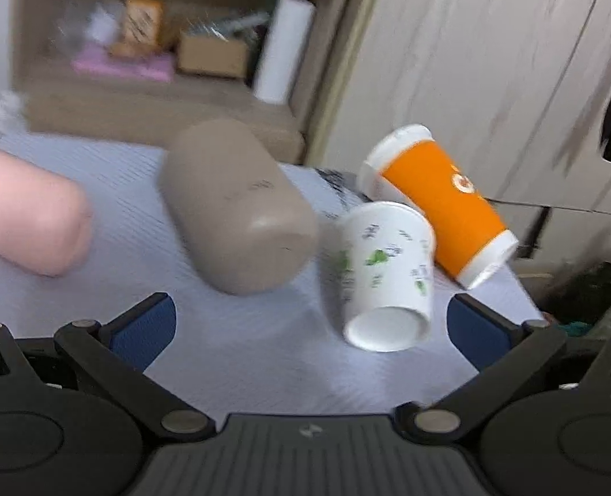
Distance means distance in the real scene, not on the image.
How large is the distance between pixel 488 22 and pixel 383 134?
24.2 centimetres

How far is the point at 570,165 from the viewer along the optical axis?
761mm

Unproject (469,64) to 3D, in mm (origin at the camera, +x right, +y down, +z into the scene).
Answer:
(249, -272, 572)

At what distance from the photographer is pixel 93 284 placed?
241 mm

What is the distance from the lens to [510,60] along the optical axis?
22.63 inches

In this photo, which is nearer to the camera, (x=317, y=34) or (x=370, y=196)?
(x=370, y=196)

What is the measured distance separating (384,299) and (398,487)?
19.4 centimetres

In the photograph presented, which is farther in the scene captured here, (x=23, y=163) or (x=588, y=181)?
(x=588, y=181)

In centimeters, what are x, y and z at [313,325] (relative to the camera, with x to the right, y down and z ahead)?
(0.5, 5.0, 27.4)

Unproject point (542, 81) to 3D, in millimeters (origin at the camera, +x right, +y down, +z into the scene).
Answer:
(406, -272, 610)

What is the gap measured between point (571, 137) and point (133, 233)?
0.797 meters

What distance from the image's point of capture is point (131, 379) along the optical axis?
7.4cm

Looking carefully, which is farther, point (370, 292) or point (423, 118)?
point (423, 118)

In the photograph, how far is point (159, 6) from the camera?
65.7cm

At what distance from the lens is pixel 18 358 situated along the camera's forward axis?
0.073 metres

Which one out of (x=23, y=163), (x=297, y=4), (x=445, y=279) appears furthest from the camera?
(x=297, y=4)

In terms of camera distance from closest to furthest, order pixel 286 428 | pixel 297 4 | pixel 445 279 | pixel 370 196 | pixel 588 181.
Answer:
pixel 286 428 → pixel 445 279 → pixel 370 196 → pixel 297 4 → pixel 588 181

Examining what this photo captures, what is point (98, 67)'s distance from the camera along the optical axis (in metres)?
0.609

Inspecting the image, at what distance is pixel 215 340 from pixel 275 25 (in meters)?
0.556

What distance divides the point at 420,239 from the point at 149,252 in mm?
180

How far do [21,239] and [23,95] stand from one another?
0.473 meters

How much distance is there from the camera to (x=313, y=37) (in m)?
0.618

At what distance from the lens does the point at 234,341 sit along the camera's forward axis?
248 mm
